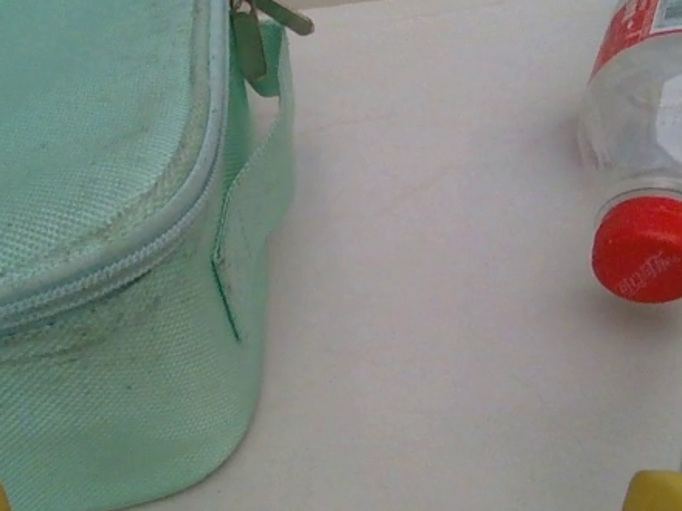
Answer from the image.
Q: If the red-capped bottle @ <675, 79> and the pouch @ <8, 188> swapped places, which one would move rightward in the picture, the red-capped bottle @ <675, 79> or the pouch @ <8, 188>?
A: the pouch
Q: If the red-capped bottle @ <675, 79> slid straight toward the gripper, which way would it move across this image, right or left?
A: left
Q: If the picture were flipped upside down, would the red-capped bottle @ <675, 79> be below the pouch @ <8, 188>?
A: yes
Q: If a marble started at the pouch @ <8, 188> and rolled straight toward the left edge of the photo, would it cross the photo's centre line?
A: no
